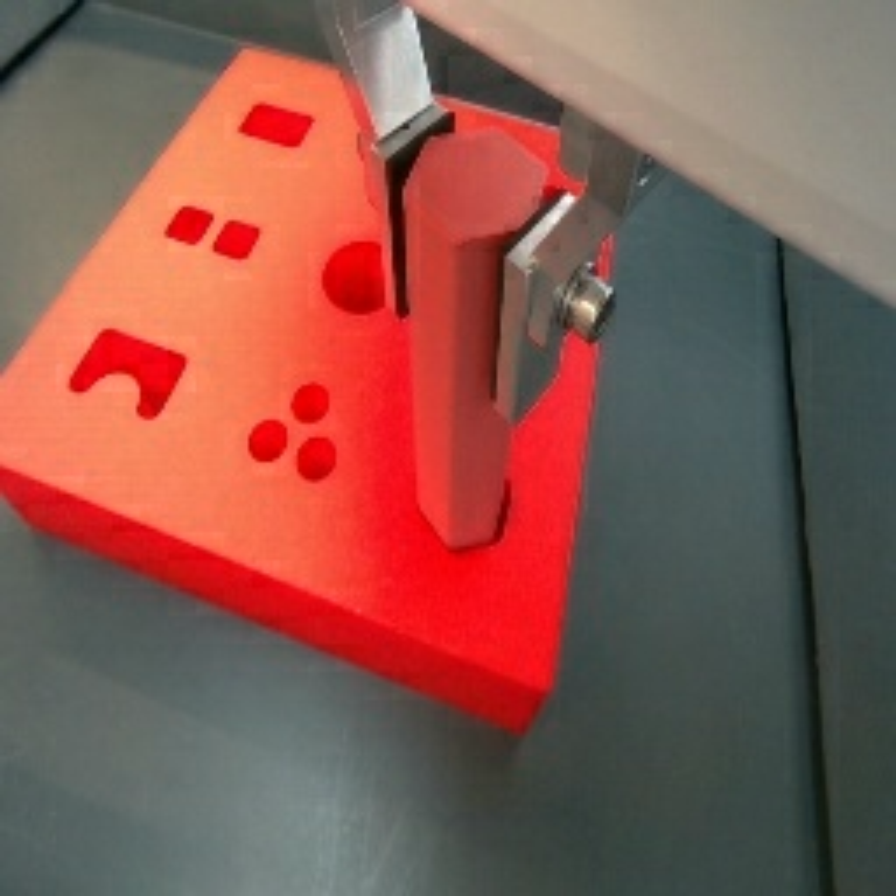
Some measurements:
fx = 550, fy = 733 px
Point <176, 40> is 0 inches above the tabletop.
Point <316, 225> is 2 inches above the tabletop.
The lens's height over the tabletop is 9 inches.
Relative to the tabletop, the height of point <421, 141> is 6 inches.
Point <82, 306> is 2 inches above the tabletop.
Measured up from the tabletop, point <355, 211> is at 2 inches.
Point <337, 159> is 2 inches above the tabletop.
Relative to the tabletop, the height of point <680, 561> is 0 inches.
